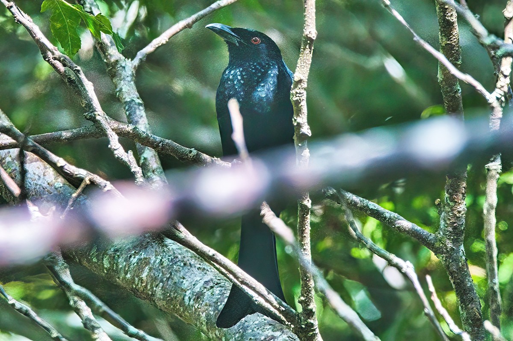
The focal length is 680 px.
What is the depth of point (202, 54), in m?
0.822
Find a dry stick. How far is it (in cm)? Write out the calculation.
Location: (235, 276)
Edges: (170, 226), (296, 323)
Size in the image = √((296 - 170)² + (323 - 226)²) = 159 px
Real size ≈ 13.4 cm
Depth = focal length × real size / size in the image = 680 × 13.4 / 159 = 57.3 cm
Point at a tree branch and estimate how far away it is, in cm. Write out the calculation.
Location: (384, 217)
Edges: (326, 188), (439, 248)
Size in the image = √((439 - 326)² + (248 - 188)²) = 128 px
Real size ≈ 12.5 cm
Depth = focal length × real size / size in the image = 680 × 12.5 / 128 = 66.4 cm
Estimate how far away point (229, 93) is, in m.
0.780
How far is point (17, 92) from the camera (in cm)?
85.0
